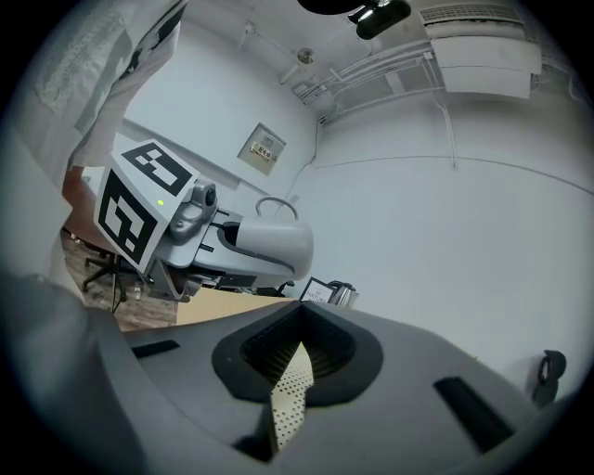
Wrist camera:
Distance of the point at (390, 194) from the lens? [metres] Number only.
0.95

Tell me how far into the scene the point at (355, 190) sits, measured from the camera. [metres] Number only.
1.20

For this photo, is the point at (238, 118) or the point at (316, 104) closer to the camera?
point at (238, 118)

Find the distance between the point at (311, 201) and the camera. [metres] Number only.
1.59

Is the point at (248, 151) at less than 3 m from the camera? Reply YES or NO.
YES

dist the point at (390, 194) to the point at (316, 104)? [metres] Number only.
1.72

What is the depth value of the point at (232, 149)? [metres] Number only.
1.31

